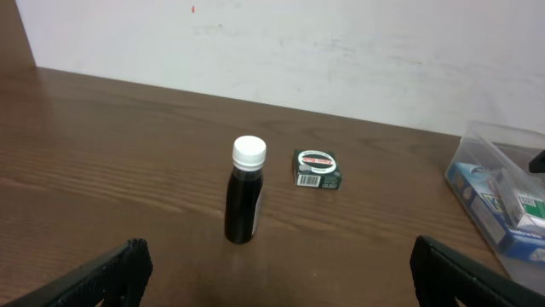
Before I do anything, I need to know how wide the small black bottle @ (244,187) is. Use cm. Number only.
3.2
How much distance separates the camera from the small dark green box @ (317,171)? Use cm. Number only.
38.0
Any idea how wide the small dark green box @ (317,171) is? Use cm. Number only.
6.5
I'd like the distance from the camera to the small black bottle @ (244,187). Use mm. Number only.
258
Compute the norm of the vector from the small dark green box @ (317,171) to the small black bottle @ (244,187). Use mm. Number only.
150
